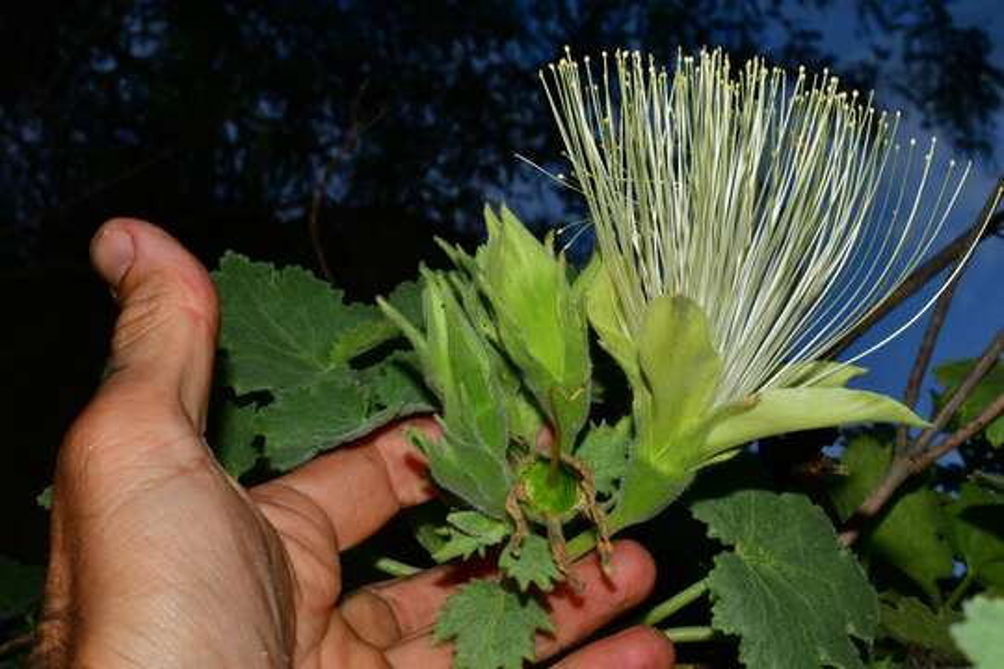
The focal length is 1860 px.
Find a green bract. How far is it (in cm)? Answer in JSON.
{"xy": [538, 320], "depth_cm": 44.9}
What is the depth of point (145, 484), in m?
0.475
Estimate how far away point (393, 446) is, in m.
0.562
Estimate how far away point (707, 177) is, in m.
0.461
